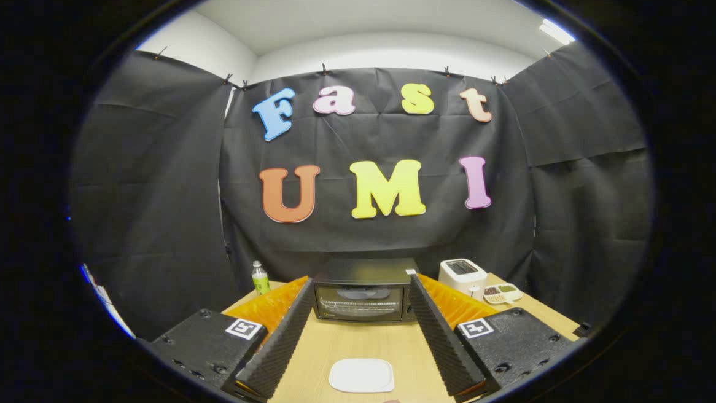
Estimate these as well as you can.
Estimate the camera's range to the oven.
approx. 19.9 in
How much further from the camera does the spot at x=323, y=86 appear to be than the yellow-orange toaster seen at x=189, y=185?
no yellow-orange toaster in this image
